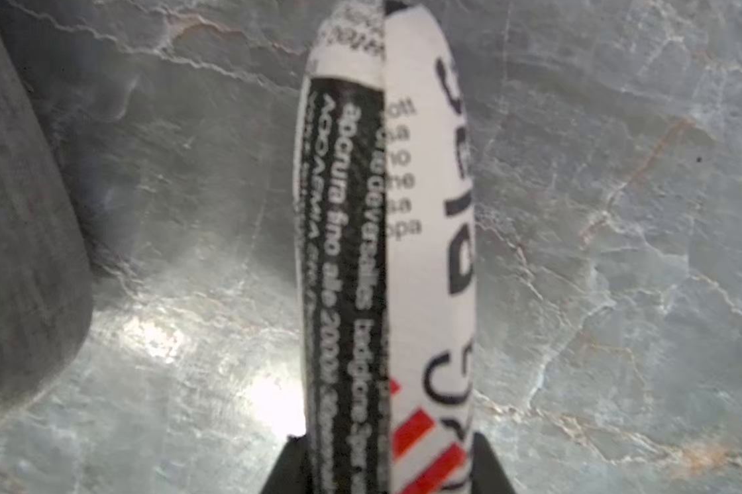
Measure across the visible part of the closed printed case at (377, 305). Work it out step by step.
Actual size ≈ 2.5 cm
Edges: (302, 309), (476, 301)
Apparent size = sqrt((476 - 302)^2 + (309 - 301)^2) = 174 px
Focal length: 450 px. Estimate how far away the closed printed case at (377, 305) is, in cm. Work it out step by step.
Depth = focal length * actual size / apparent size = 450 * 2.5 / 174 = 6.5 cm
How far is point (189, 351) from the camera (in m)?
0.13
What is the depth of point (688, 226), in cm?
12.9
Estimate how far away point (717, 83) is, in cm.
12.1
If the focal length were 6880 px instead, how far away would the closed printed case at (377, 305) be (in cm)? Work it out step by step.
Depth = focal length * actual size / apparent size = 6880 * 2.5 / 174 = 98.9 cm
